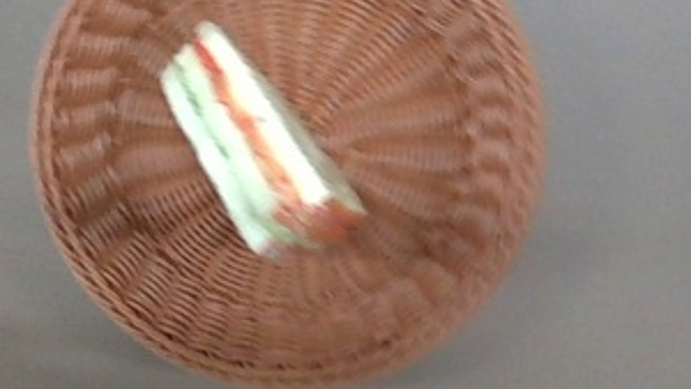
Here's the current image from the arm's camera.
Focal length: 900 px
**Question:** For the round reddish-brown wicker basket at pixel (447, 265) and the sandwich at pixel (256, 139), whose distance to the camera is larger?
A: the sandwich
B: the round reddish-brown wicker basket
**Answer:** B

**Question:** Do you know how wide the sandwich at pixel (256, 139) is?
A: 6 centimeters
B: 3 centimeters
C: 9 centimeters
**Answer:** A

